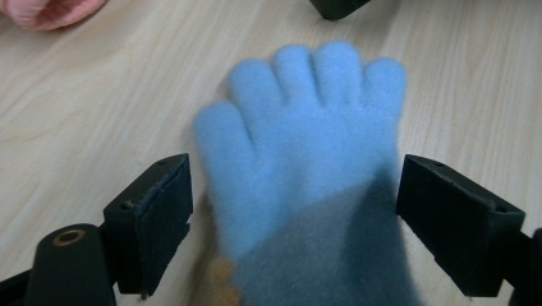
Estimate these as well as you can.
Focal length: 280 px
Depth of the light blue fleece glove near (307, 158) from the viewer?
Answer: 4.0 inches
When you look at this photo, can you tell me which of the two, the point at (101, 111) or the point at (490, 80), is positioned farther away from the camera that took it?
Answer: the point at (490, 80)
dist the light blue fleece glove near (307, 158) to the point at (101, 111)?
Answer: 3.7 inches
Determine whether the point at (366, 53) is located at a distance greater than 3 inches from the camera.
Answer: yes
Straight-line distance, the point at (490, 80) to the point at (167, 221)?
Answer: 7.0 inches
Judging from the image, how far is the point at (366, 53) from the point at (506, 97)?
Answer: 3.2 inches
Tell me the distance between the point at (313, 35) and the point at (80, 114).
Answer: 4.7 inches
